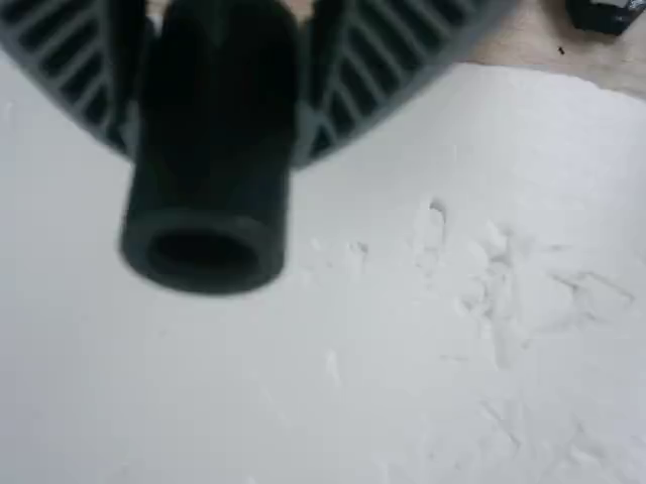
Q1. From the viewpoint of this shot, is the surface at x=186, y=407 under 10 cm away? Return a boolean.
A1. False

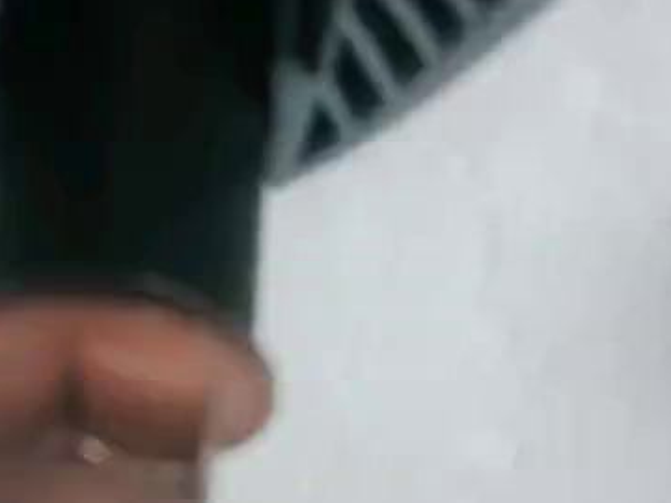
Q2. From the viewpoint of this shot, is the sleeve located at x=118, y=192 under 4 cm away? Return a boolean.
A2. False

